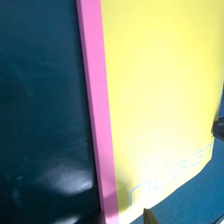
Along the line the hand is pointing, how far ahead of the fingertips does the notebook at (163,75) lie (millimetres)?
39 millimetres.
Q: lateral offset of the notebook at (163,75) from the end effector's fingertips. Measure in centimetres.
2.5 centimetres right.
